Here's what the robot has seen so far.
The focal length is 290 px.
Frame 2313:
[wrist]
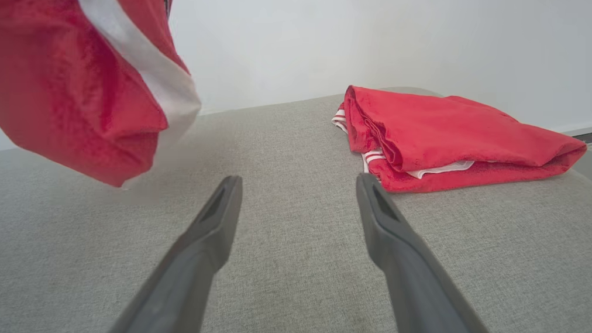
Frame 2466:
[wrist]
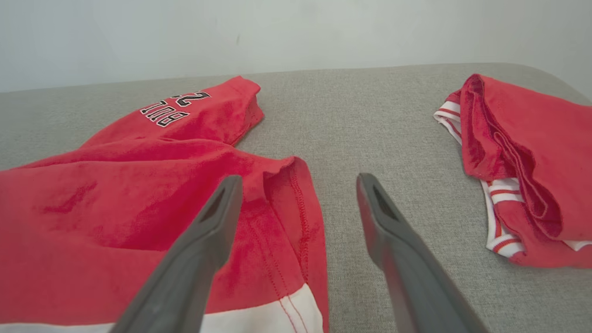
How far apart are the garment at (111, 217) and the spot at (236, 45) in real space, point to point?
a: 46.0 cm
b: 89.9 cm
a
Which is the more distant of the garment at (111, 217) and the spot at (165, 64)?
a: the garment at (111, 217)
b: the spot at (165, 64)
b
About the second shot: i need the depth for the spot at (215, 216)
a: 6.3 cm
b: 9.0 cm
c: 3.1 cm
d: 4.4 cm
b
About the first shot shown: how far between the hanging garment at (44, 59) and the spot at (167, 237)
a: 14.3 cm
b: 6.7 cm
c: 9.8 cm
a
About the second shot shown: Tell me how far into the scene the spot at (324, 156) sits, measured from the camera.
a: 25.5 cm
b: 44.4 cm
a
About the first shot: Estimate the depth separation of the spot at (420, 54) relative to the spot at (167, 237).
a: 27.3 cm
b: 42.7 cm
b
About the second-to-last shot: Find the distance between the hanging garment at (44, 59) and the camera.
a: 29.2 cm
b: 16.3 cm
b
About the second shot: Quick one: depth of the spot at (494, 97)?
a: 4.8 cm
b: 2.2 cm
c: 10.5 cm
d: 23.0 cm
d
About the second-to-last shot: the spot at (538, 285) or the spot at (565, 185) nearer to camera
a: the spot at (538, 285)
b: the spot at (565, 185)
a
